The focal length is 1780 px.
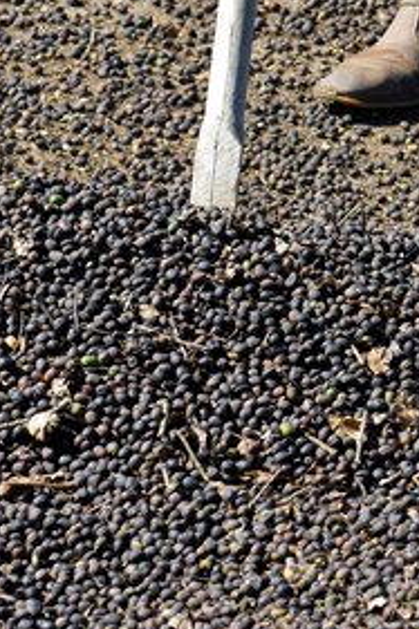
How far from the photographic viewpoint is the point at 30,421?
3164 mm

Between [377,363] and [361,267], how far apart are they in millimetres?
230

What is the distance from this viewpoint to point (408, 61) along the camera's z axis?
13.4ft

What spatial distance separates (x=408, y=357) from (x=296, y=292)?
24cm

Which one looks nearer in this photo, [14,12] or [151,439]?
[151,439]

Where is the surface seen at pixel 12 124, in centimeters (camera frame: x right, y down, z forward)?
(-46, -45, 418)

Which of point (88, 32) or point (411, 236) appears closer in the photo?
point (411, 236)

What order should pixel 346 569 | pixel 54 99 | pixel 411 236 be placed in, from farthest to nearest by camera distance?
pixel 54 99 > pixel 411 236 > pixel 346 569

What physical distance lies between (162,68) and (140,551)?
1.69 metres

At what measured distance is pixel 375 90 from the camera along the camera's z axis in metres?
4.08

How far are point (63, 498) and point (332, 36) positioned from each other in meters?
1.80

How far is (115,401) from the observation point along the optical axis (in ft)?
10.4

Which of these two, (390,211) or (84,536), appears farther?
(390,211)

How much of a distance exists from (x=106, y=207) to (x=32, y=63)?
106 cm

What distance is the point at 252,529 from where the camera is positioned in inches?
118

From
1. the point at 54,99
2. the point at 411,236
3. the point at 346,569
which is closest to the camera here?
the point at 346,569

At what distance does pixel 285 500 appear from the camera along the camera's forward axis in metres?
3.04

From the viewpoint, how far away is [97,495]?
3091 millimetres

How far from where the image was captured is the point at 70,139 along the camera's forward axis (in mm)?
4128

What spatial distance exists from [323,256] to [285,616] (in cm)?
76

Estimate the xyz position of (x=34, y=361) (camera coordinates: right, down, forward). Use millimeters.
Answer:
(-315, 84, 3243)

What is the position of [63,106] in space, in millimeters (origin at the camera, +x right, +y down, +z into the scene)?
(-347, -496, 4228)

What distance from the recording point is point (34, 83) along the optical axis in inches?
169
